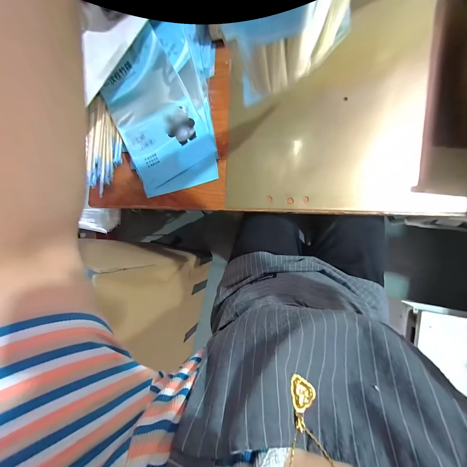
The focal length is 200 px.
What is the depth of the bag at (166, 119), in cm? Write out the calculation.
Endpoints: (148, 22), (196, 185)
Physical size ≈ 42.0 cm
Size in pixels = √((196 - 148)² + (185 - 22)²) = 170 px
Depth = focal length · physical size / size in pixels = 200 · 42.0 / 170 = 49.4 cm
